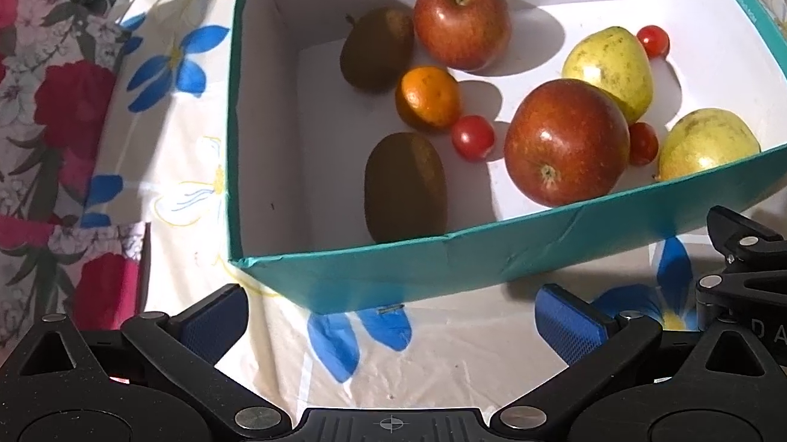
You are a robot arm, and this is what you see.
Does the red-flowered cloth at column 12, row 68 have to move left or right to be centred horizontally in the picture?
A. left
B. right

B.

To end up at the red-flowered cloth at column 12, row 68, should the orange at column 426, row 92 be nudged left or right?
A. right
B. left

B.

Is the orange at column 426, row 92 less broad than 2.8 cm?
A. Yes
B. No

B.

